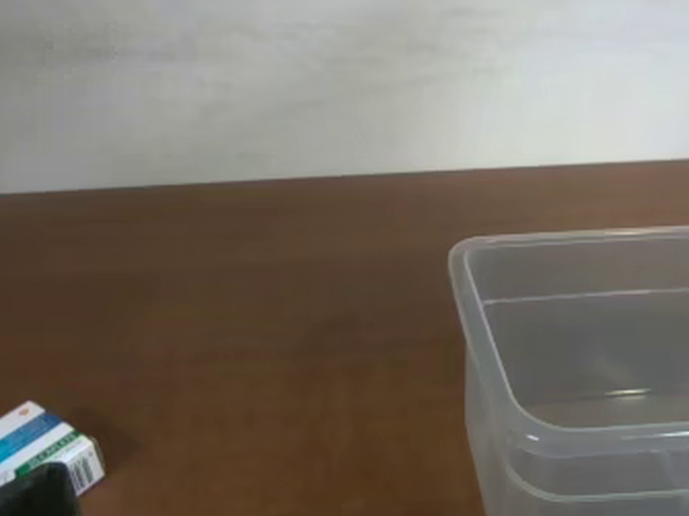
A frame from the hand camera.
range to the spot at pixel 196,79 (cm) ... 58
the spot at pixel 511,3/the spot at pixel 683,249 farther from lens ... spot at pixel 511,3
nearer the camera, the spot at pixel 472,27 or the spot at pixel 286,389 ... spot at pixel 286,389
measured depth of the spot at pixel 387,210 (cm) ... 56
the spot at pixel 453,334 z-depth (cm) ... 41
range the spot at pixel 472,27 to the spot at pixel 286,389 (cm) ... 36
